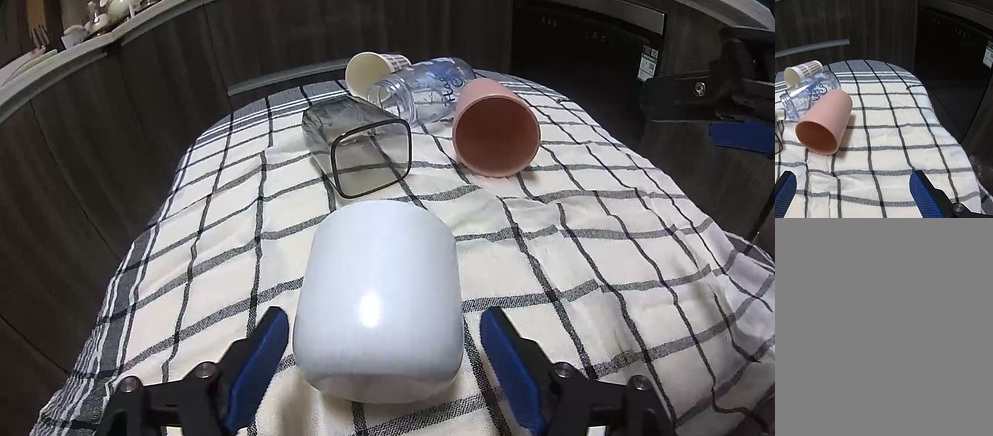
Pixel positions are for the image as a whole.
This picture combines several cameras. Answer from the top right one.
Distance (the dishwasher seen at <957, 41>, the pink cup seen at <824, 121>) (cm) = 63.4
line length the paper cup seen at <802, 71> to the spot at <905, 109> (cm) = 25.9
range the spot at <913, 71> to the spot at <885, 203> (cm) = 101.2
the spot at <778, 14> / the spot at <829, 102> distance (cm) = 82.4
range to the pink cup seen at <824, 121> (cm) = 22.6
